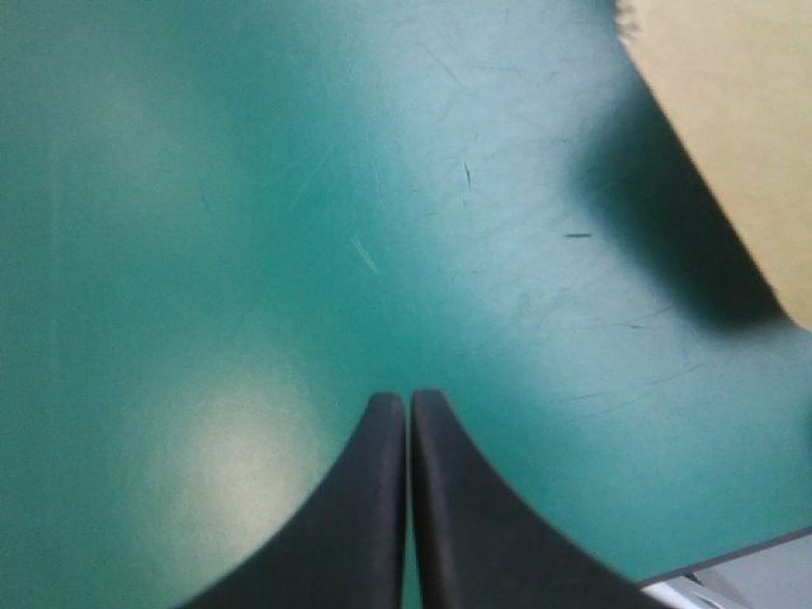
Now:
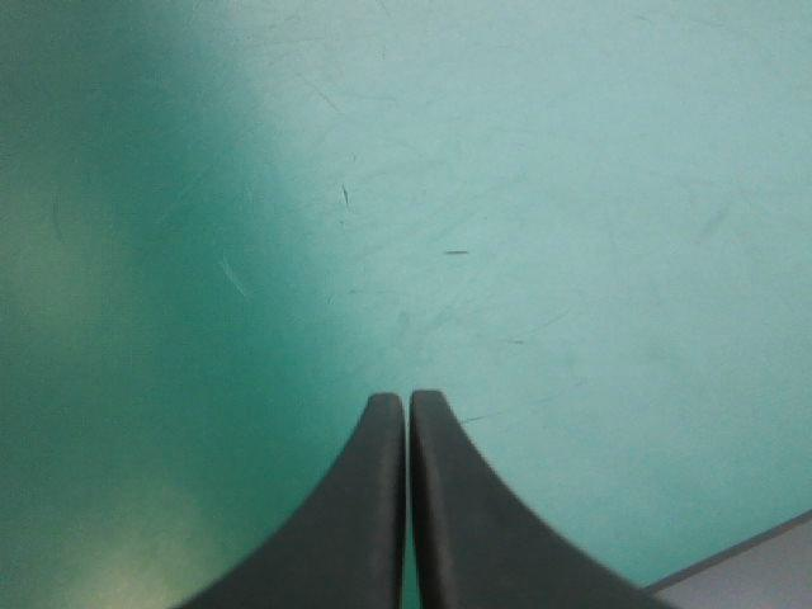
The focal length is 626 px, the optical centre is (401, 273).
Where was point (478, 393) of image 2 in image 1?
[594, 374]
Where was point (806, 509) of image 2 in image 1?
out of view
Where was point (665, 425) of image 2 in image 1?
[776, 412]
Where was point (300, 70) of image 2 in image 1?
[421, 38]
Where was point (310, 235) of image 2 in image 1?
[433, 214]
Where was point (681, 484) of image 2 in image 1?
[786, 467]
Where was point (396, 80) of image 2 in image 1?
[520, 48]
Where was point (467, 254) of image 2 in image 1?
[588, 237]
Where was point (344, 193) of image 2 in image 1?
[466, 172]
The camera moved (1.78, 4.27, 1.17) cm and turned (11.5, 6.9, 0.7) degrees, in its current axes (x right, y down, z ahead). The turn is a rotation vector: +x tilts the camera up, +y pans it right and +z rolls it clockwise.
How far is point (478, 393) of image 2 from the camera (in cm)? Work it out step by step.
Match in image 1: (594, 374)
Lens distortion: small
Without the rotation = (594, 374) rotated by (-11.5, -6.9, -0.7) degrees = (524, 502)
Shift in y = 502 − 393 = 109 px
Pixels from centre = 502 − 273 = 229 px
Depth = (focal length × move down − pixels from centre × move ahead) / shift = (626 × 4.27 − 229 × 1.17) / 109 = (2673.02 − 267.93) / 109 = 2405.09 / 109 = 22.1 cm
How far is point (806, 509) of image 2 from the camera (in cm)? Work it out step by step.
Match in image 1: out of view, so can't triangulate
Estimated depth ≈ 20.7 cm
